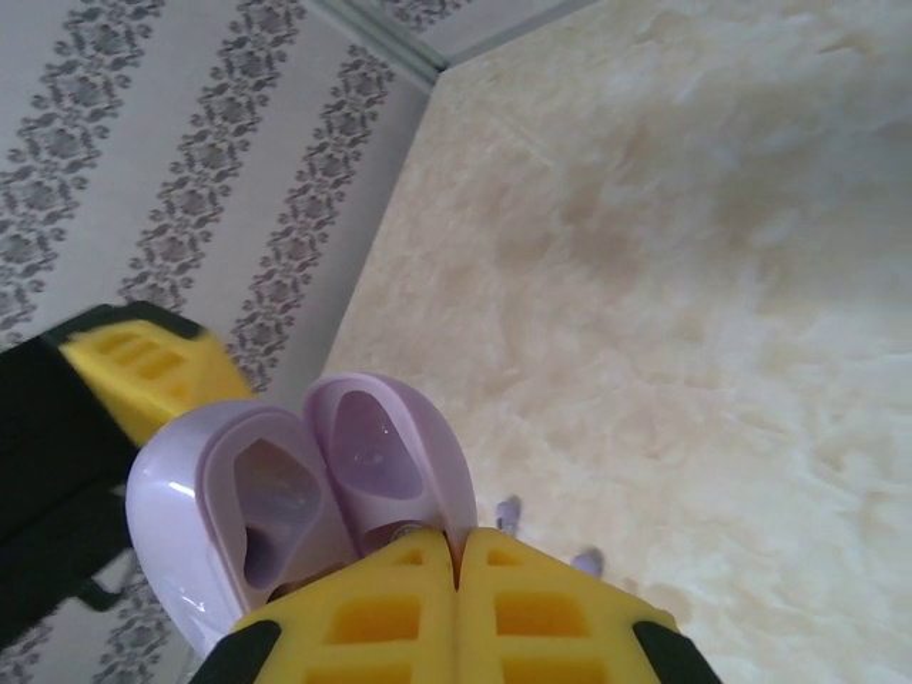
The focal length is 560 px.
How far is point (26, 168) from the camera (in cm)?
57.1
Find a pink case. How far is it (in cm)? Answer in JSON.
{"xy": [254, 499], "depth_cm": 8.1}
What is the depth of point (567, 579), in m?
0.073
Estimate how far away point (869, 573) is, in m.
0.215
